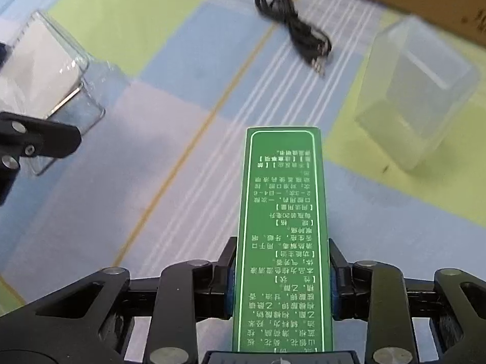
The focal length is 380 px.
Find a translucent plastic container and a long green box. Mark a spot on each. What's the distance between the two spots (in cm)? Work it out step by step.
Translucent plastic container: at (418, 80), depth ≈ 18.2 cm
Long green box: at (282, 307), depth ≈ 9.9 cm
Offset across the image ≈ 10.6 cm
Depth offset = 18.2 - 9.9 = 8.3 cm
Straight-line distance = √(offset across the image² + depth offset²) = √(10.6² + 8.3²) = 13.5 cm
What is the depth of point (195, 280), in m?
0.10
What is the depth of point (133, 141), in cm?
24.5
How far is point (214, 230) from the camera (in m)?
0.22
